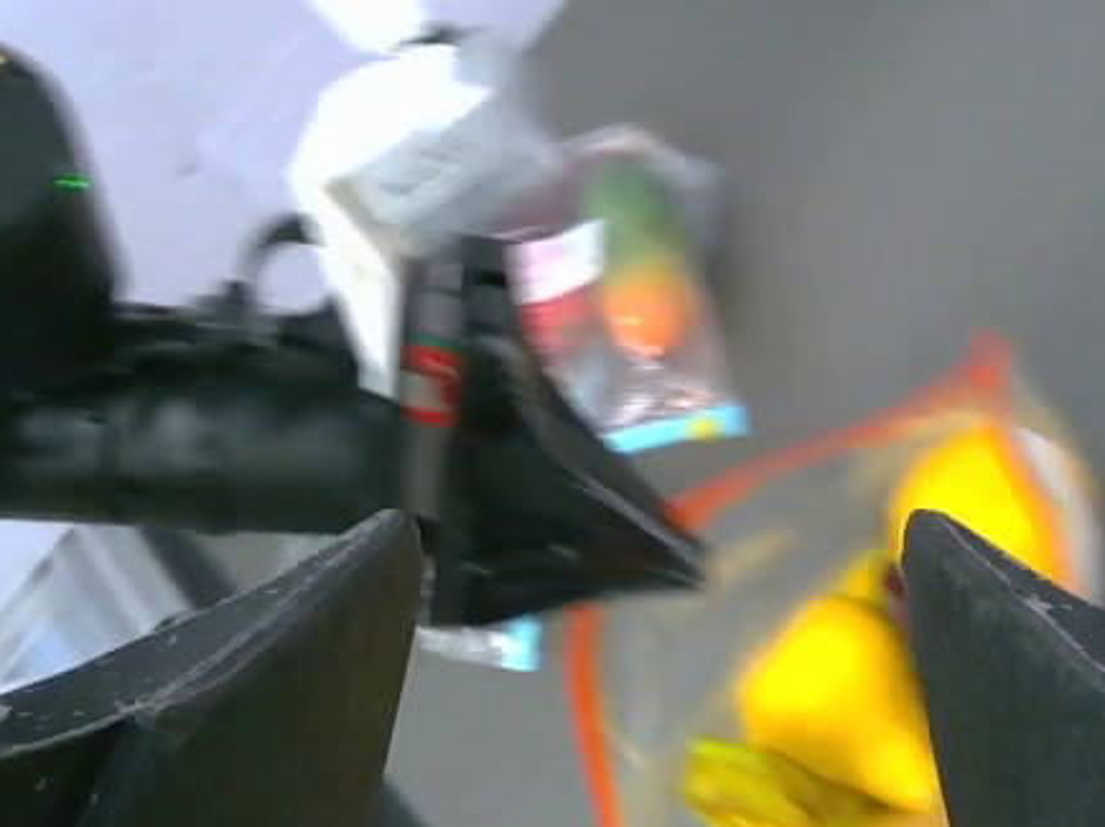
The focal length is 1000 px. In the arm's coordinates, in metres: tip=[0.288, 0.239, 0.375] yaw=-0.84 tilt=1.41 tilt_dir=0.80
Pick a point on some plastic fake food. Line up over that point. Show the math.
Plastic fake food: at (749, 718)
Where the gripper would land: (996, 817)
Gap right in the picture: about -0.082 m
Gap up in the picture: about 0.033 m
Picture right, in the arm's axes = (cos(yaw), sin(yaw)) = (cos(-0.84), sin(-0.84)) = (0.667, -0.745)
Picture up, in the arm's axes = (-sin(yaw), cos(yaw)) = (0.745, 0.667)
Move = gap right * picture right + gap up * picture up = -0.082 * (0.667, -0.745) + 0.033 * (0.745, 0.667) = (-0.030, 0.083) m
New position = tip + move = (0.288, 0.239) + (-0.030, 0.083) = (0.258, 0.322) m
Distance to move = sqrt((-0.030)^2 + 0.083^2) = 0.088 m
Lined up already (within 0.02 m)? 0.088 >= 0.02, so no
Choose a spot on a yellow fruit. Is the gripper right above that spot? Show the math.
Yellow fruit: at (976, 482)
Where the gripper would land: (996, 817)
Gap right in the picture: about 0.028 m
Gap up in the picture: about 0.090 m
Picture right, in the arm's axes = (cos(yaw), sin(yaw)) = (cos(-0.84), sin(-0.84)) = (0.667, -0.745)
Picture up, in the arm's axes = (-sin(yaw), cos(yaw)) = (0.745, 0.667)
Move = gap right * picture right + gap up * picture up = 0.028 * (0.667, -0.745) + 0.090 * (0.745, 0.667) = (0.086, 0.039) m
New position = tip + move = (0.288, 0.239) + (0.086, 0.039) = (0.374, 0.278) m
Distance to move = sqrt(0.086^2 + 0.039^2) = 0.094 m
Lined up (within 0.02 m)? 0.094 >= 0.02, so no
